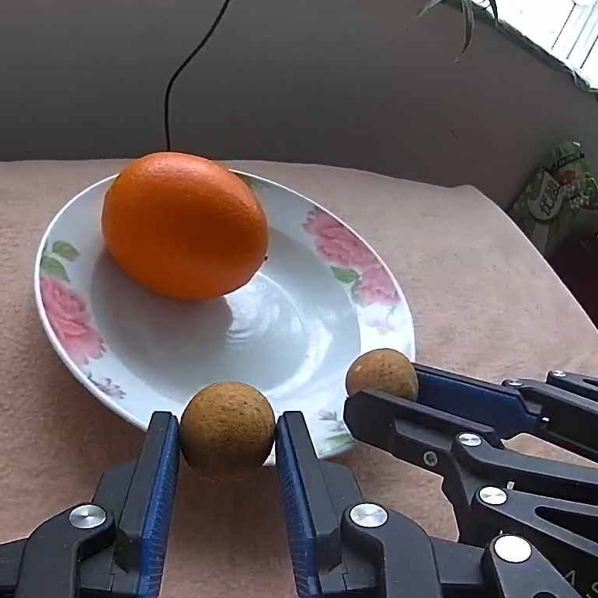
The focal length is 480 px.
will need to grip the brown fruit at <230, 418>, how wide is it
Report lengths in centimetres. Return JSON. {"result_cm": 2.3}
would the large rough-skinned orange at <182, 222> be more than 4 cm across
Return JSON. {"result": true}
distance camera the large rough-skinned orange at <182, 222>
Report lengths in centimetres. Return JSON. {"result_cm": 19.6}
Which would the camera see as farther away: the flowered plate at <325, 300> or the brown fruit at <230, 418>? Return JSON. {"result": "flowered plate"}
